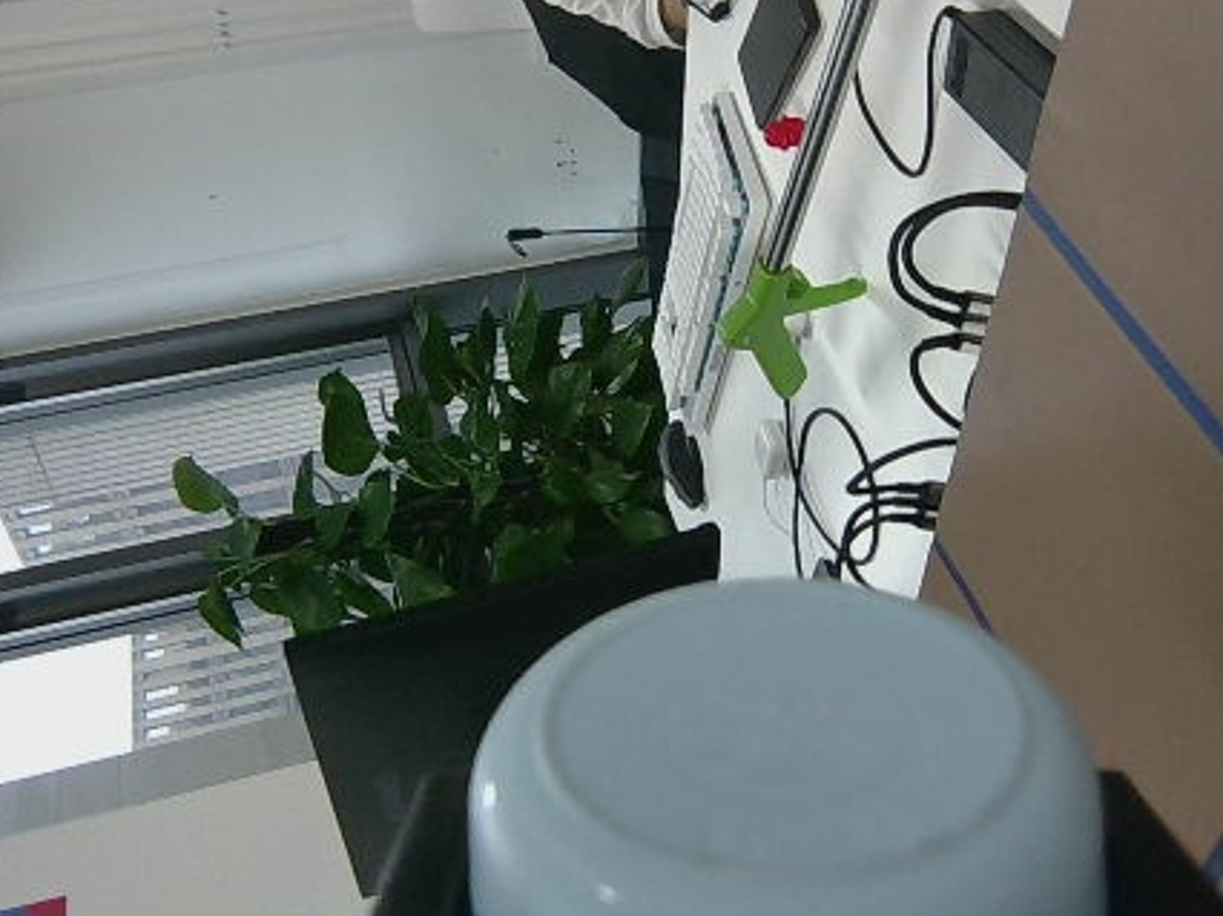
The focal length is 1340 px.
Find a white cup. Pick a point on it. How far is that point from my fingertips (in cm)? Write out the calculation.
Where the fingertips would meet: pixel (772, 833), depth ≈ 16.0 cm
White cup: pixel (788, 811), depth ≈ 11.1 cm
Forward = object depth − fingertip depth = 11.1 − 16.0 = -4.9 cm
Right of the fingertips ≈ -0.2 cm
Down from the fingertips ≈ -2.0 cm
Straight-line distance = √(forward² + right² + down²) = √((-4.9)² + (-0.2)² + (-2.0)²) = 5.3 cm
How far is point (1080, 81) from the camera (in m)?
0.535
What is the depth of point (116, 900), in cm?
243.3
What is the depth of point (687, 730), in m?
0.121
